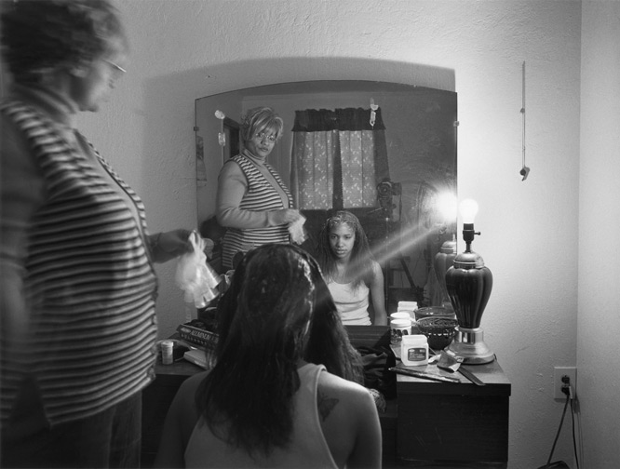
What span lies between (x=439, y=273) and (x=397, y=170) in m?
0.30

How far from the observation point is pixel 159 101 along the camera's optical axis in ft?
5.03

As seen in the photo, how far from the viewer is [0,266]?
605 millimetres

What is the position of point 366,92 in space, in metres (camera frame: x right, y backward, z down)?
(0.16, -1.61, -0.39)

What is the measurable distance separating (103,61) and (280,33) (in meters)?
0.98

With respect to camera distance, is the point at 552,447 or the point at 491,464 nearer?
the point at 491,464

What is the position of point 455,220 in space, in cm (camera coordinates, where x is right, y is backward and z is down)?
(40, -161, -4)

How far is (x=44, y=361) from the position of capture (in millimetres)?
640

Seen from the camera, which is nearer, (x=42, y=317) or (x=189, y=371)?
(x=42, y=317)

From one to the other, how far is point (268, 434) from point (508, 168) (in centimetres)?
113

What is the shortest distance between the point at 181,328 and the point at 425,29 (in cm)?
103

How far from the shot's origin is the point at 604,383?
1.50 metres

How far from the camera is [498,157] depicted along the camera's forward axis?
5.32 feet

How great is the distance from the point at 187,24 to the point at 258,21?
19 centimetres

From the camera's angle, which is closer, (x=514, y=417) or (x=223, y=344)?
(x=223, y=344)

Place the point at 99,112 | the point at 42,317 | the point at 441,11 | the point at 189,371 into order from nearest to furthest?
1. the point at 42,317
2. the point at 99,112
3. the point at 189,371
4. the point at 441,11

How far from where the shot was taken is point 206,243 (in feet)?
3.23

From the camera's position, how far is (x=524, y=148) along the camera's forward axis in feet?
5.26

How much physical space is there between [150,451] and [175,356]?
0.37m

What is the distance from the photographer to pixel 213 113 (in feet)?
5.33

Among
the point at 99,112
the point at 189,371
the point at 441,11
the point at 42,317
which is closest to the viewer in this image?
the point at 42,317

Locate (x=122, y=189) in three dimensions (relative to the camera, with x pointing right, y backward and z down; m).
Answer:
(-0.22, -0.67, -0.05)

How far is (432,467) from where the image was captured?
126 centimetres
